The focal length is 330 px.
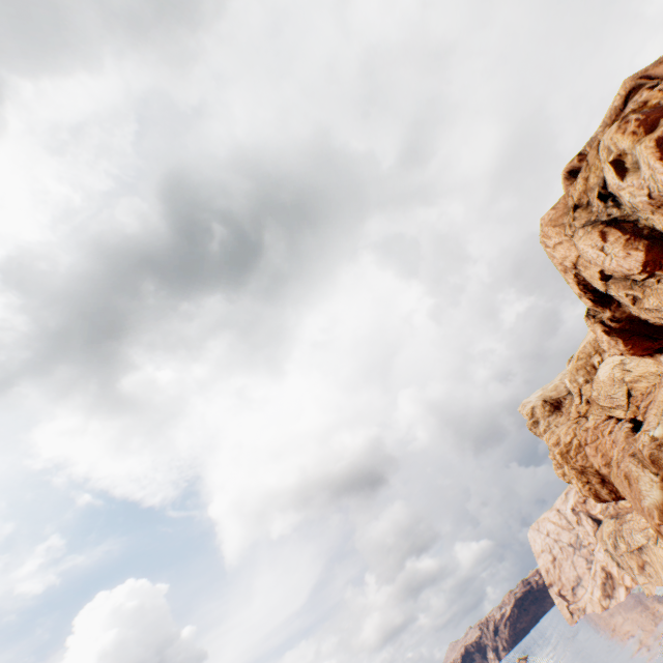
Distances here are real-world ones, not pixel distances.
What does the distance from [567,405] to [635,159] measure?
223 feet

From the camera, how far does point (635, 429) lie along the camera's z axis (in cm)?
2533

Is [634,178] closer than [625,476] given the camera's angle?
Yes

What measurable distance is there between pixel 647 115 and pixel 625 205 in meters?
4.26

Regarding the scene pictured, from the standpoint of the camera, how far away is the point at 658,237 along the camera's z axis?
47.5 feet

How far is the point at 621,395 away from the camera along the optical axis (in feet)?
178

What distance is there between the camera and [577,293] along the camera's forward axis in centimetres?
2172

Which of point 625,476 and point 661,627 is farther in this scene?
point 661,627

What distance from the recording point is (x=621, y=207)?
1603 cm

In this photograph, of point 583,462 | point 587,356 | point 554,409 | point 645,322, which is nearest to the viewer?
point 645,322

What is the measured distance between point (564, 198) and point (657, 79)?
24.7ft

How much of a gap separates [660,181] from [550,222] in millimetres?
7200

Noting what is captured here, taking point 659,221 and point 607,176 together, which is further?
point 607,176

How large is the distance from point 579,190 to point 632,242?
23.0 feet

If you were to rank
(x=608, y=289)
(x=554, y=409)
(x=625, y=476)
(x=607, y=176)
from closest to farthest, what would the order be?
(x=607, y=176) < (x=608, y=289) < (x=625, y=476) < (x=554, y=409)

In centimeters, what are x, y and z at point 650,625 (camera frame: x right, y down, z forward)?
(7345, 6772, 7644)

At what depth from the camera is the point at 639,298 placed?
16.0 metres

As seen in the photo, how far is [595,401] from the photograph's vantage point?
6041 centimetres

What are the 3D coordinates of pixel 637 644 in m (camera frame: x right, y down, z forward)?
(68.45, 70.07, 74.12)

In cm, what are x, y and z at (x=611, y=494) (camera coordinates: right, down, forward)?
(4699, 2736, 5559)

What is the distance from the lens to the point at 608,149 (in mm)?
16422

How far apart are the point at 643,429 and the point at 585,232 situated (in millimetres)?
14496

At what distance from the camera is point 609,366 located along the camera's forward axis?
190 ft
